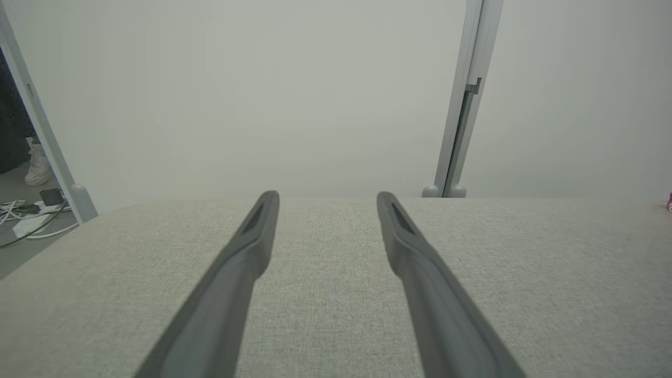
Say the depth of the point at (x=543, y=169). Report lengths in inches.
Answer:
approximately 25.6 inches
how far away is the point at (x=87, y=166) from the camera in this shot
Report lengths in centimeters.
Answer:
approximately 68.0 centimeters
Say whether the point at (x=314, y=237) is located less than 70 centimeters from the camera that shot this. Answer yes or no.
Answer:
yes
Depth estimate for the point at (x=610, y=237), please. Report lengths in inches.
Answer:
approximately 10.9 inches
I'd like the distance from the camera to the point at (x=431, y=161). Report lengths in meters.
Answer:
approximately 0.649 meters
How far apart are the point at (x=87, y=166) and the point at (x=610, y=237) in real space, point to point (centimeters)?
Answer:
approximately 107.0 centimeters
